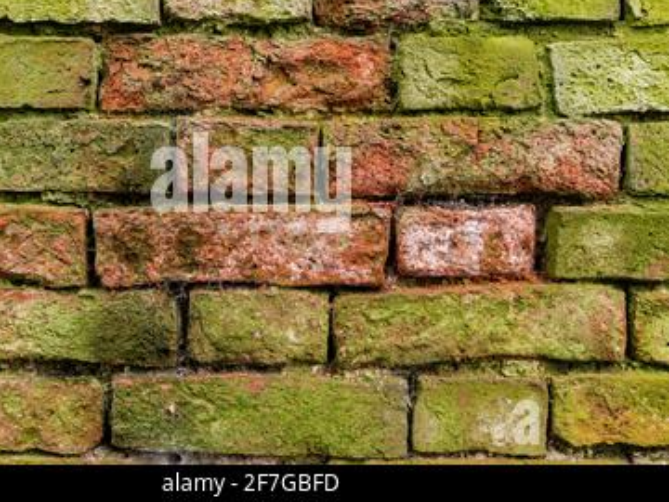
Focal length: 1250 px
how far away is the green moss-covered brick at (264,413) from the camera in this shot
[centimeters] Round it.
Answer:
94 cm
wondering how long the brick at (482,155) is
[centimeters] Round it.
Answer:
22 cm
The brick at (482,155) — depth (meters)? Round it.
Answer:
0.94 m
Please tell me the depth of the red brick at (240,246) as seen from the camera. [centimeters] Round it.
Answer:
94 cm
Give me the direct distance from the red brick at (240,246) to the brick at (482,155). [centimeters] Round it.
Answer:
19 cm
